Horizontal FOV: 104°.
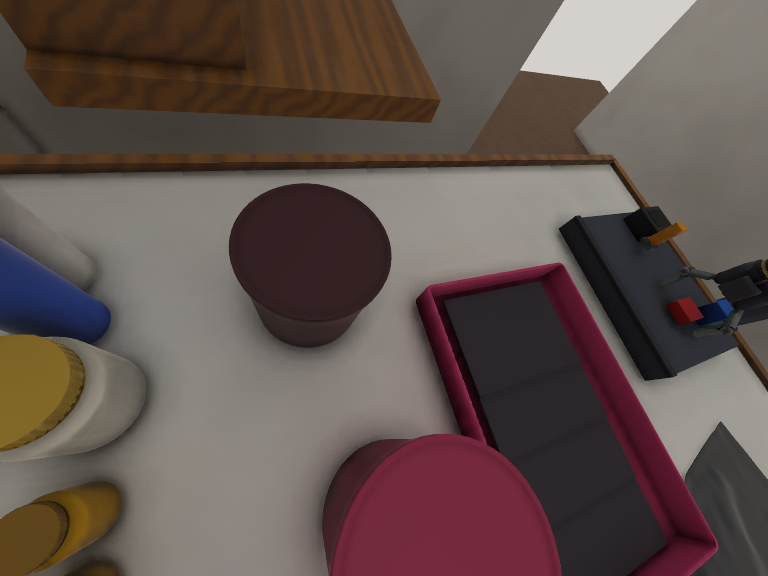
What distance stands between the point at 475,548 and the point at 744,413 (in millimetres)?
769

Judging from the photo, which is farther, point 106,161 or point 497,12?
point 497,12

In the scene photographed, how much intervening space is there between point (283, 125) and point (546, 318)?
1.239 meters

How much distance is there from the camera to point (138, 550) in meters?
0.304

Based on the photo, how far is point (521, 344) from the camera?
0.503 m

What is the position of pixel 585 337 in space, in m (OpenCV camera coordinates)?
(0.368, 0.090, 0.544)

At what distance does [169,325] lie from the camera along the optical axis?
39.5 cm

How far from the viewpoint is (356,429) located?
404mm

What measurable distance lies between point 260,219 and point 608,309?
26.41 inches

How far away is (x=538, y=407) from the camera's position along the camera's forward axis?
0.466 metres

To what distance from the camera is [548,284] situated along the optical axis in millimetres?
598

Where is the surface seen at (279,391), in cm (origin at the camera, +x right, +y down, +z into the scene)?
(-14.0, 13.8, 39.8)

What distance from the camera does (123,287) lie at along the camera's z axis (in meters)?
0.399

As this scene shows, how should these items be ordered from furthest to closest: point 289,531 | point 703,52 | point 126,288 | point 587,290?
point 703,52 > point 587,290 > point 126,288 > point 289,531

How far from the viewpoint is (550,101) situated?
96.68 inches

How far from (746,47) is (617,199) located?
1698 mm

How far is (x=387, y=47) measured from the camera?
0.700 meters

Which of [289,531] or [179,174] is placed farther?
[179,174]

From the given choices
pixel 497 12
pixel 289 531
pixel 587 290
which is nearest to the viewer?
pixel 289 531

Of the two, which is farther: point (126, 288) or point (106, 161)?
point (106, 161)

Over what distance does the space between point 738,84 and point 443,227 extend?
2182 mm

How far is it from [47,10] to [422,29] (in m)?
1.032

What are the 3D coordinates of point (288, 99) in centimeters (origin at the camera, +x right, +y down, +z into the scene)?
(-18.4, -36.3, 57.4)
